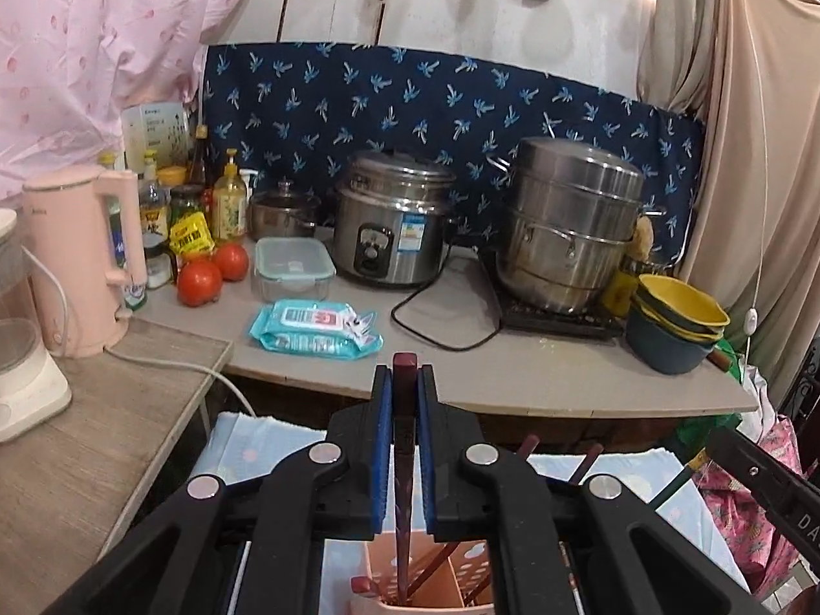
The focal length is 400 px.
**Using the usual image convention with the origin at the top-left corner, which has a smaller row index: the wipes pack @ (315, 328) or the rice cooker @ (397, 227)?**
the rice cooker

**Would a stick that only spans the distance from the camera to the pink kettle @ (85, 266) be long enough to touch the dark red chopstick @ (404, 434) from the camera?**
yes

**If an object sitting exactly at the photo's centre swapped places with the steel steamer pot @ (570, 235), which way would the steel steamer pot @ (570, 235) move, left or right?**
left

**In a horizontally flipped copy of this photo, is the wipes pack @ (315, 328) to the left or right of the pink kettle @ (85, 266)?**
left

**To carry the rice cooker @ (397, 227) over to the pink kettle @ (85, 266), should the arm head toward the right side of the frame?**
no

